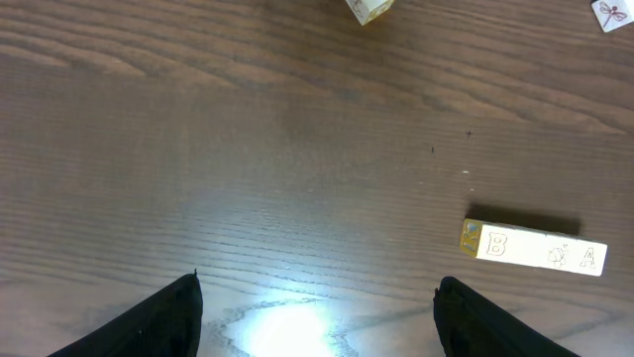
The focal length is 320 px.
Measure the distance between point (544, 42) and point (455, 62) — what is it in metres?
0.090

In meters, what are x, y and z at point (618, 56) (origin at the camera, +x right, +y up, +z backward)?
(0.285, 0.118, -0.305)

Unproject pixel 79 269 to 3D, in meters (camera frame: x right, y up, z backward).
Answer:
(-0.205, -0.077, -0.271)

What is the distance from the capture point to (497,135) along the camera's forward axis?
299 mm

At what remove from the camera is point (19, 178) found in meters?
0.263

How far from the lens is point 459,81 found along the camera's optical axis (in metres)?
0.292

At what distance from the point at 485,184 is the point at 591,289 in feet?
0.513

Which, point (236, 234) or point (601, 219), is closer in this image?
point (236, 234)

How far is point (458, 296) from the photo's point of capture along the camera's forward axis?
82 mm

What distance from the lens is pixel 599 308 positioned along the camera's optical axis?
12.57 inches

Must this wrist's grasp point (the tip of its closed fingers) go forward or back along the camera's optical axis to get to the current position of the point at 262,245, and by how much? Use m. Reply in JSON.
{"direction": "forward", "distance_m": 0.189}

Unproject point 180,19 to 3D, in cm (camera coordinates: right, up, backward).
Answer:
(-11.7, 13.4, -26.7)

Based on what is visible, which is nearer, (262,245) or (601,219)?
(262,245)

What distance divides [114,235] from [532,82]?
40.0cm

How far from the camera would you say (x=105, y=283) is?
0.274 metres

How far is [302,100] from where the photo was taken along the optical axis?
281 millimetres

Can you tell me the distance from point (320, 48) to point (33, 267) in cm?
30.6

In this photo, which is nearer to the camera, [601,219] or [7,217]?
[7,217]

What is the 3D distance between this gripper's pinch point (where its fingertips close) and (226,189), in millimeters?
202

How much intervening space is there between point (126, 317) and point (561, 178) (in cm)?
36.5

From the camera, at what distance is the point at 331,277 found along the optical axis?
0.958 feet

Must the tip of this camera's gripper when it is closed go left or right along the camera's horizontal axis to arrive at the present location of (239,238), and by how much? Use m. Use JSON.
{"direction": "left", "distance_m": 0.070}

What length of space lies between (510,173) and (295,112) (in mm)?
209

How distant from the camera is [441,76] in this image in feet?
0.953

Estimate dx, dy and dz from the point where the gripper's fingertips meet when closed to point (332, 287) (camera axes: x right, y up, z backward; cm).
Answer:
(1.2, -6.4, -19.7)
